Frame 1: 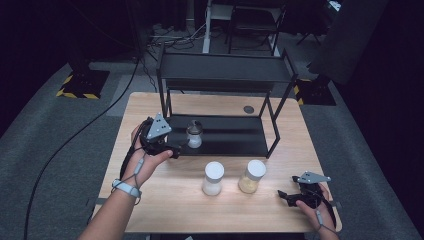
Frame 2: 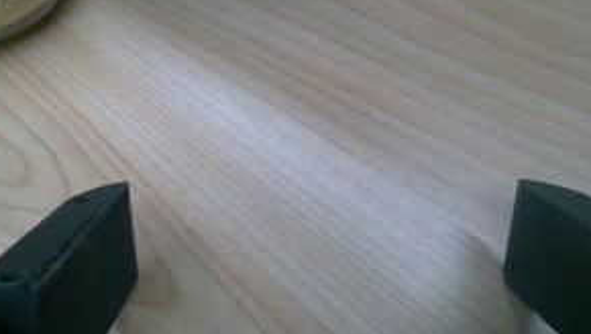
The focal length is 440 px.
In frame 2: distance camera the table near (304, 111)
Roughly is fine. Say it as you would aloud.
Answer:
Ten centimetres.
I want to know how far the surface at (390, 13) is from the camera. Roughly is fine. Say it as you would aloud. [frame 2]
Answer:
Twelve centimetres.
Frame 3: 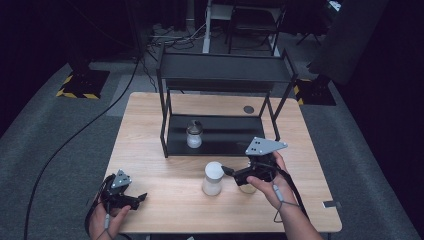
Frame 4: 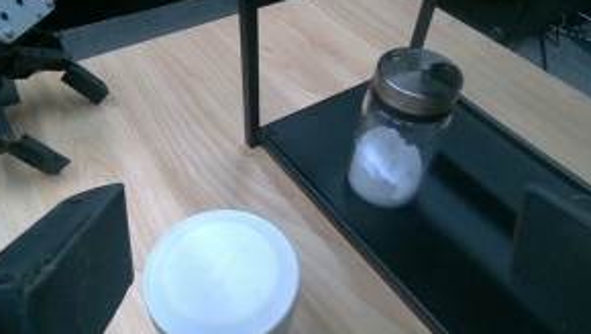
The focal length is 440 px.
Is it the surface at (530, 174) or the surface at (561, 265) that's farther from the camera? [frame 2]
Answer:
The surface at (530, 174).
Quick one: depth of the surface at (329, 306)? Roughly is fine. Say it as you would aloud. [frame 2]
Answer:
Eight centimetres.
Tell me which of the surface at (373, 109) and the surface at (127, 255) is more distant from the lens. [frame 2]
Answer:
The surface at (373, 109).
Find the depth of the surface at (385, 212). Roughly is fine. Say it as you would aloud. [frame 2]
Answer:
Nine centimetres.
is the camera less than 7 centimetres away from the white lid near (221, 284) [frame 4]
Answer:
No.
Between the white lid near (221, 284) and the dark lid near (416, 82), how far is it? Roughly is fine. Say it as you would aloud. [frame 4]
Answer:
Seventeen centimetres.
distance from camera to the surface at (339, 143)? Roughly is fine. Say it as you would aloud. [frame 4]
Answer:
Thirty-seven centimetres.
